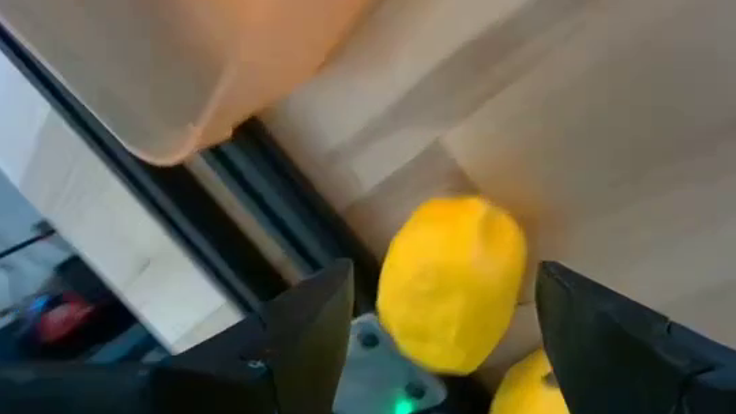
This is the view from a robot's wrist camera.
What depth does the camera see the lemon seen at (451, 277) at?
I'd say 13.7 cm.

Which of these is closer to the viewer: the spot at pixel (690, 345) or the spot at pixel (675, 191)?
Looks like the spot at pixel (690, 345).

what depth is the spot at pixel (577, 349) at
7.7 cm from the camera.

